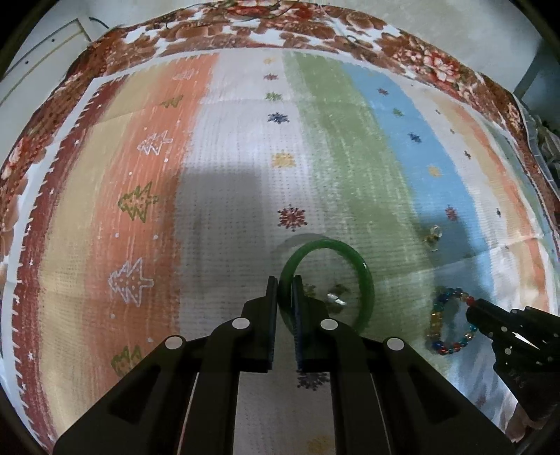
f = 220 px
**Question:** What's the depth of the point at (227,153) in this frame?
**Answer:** around 18.6 cm

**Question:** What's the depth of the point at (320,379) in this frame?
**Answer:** around 12.0 cm

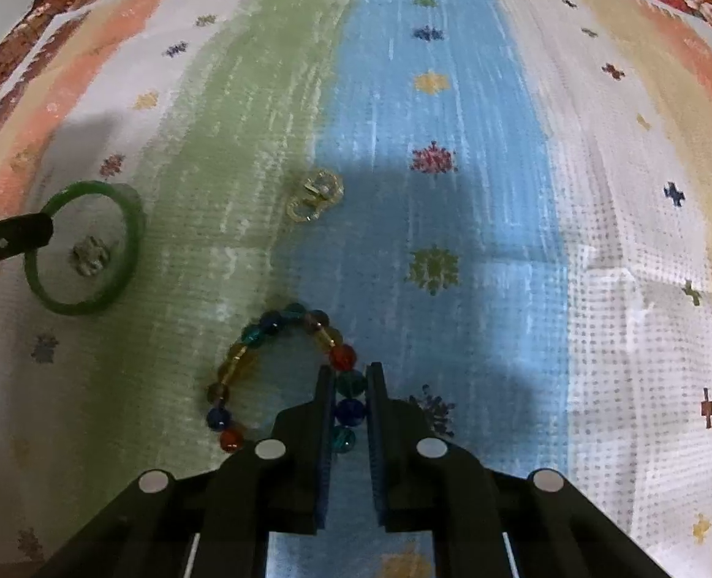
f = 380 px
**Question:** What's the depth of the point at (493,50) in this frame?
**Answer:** around 20.2 cm

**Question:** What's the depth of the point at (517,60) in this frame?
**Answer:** around 19.8 cm

